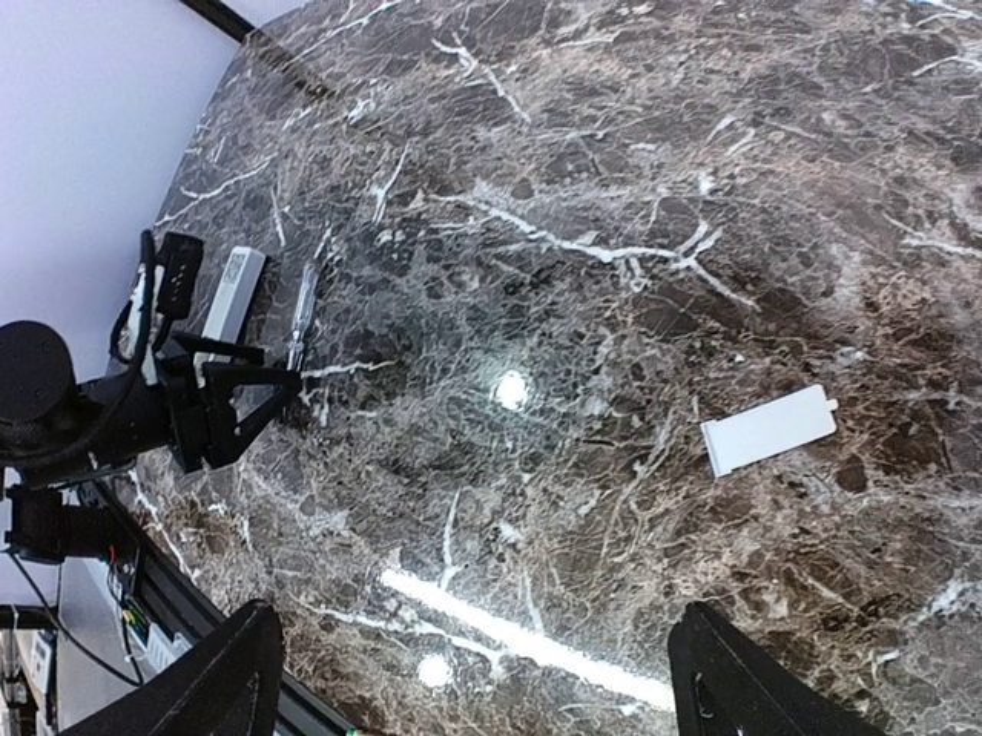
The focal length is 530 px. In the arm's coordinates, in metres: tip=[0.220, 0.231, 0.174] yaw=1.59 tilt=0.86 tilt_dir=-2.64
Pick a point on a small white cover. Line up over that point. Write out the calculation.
Small white cover: at (771, 430)
Where the gripper would land: (643, 564)
Offset right in the picture ≈ 0.065 m
Offset up in the picture ≈ 0.058 m
Picture right, in the arm's axes = (cos(yaw), sin(yaw)) = (cos(1.59), sin(1.59)) = (-0.019, 1.000)
Picture up, in the arm's axes = (-sin(yaw), cos(yaw)) = (-1.000, -0.019)
Move = offset right * picture right + offset up * picture up = 0.065 * (-0.019, 1.000) + 0.058 * (-1.000, -0.019) = (-0.059, 0.064) m
New position = tip + move = (0.220, 0.231) + (-0.059, 0.064) = (0.161, 0.295) m
Length of the move = sqrt((-0.059)^2 + 0.064^2) = 0.087 m
Lined up already (within 0.02 m)? 0.087 >= 0.02, so no
